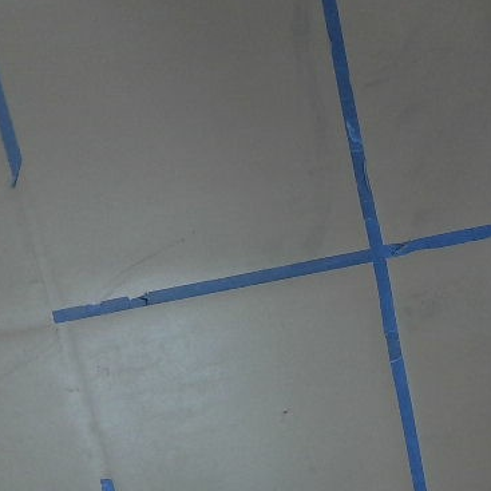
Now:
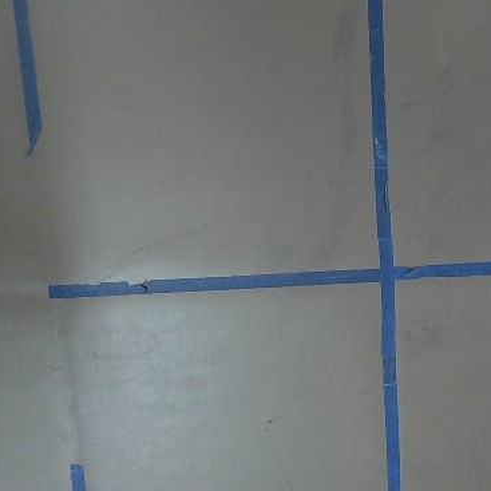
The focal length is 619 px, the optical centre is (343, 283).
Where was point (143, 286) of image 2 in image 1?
[144, 299]
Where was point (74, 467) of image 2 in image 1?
[104, 482]
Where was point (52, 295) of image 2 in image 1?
[57, 319]
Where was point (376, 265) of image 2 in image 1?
[366, 246]
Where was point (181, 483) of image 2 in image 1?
[208, 483]
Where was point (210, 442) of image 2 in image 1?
[231, 440]
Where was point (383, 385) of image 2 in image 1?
[389, 362]
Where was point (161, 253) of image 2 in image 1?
[155, 264]
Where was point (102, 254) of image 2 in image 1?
[99, 274]
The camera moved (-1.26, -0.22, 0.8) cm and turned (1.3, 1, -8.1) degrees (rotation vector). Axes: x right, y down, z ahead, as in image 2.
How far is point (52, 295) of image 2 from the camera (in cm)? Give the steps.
In image 1: (57, 319)
Lens distortion: small
With the camera's turn undone = (57, 319) rotated by (-1.3, -1, 8.1) degrees = (40, 292)
Shift in x = 40 - 52 = -12 px
Pixels from centre = 40 - 343 = -303 px
Depth = (focal length × move right - pixels from centre × move ahead) / shift = (619 × (-1.26) - (-303) × 0.8) / (-12) = (-779.94 - (-242.4)) / (-12) = -537.54 / (-12) = 44.8 cm
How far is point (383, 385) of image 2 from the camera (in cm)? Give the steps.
In image 1: (389, 362)
Lens distortion: small
With the camera's turn undone = (389, 362) rotated by (-1.3, -1, 8.1) degrees = (366, 381)
Shift in x = 366 - 383 = -17 px
Pixels from centre = 366 - 343 = 23 px
Depth = (focal length × move right - pixels from centre × move ahead) / shift = (619 × (-1.26) - 23 × 0.8) / (-17) = (-779.94 - 18.4) / (-17) = -798.34 / (-17) = 47.0 cm
